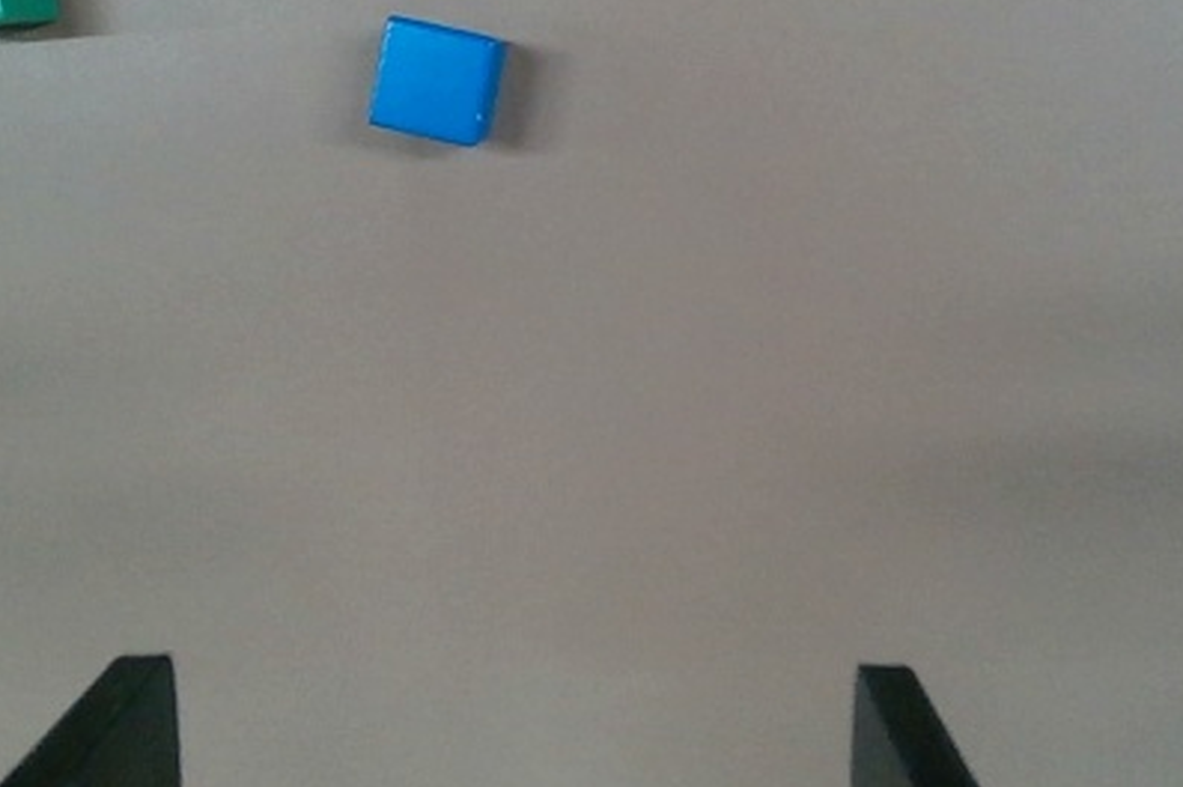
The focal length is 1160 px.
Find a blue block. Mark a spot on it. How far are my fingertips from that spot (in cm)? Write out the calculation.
Where the fingertips would meet: at (527, 692), depth ≈ 16.4 cm
Blue block: at (439, 73), depth ≈ 51.5 cm
Forward = object depth − fingertip depth = 51.5 − 16.4 = 35.1 cm
Right of the fingertips ≈ -6.2 cm
Down from the fingertips ≈ -14.9 cm
Distance = √(forward² + right² + down²) = √(35.1² + (-6.2)² + (-14.9)²) = 38.6 cm
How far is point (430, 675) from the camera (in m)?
0.618
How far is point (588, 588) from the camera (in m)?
0.604
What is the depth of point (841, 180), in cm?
55.9
